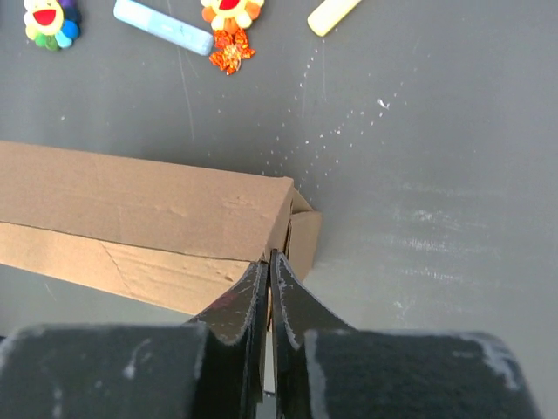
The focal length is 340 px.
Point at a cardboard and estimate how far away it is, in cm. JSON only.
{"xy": [166, 235], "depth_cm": 17.2}
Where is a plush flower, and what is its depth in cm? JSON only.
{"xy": [227, 15], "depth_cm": 34.5}
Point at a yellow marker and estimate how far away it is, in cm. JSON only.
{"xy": [324, 19], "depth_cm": 33.0}
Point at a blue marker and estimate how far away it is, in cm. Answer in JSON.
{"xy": [131, 12], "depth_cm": 36.6}
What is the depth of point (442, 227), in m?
0.326
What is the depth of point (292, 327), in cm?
7.3
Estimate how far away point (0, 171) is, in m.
0.208
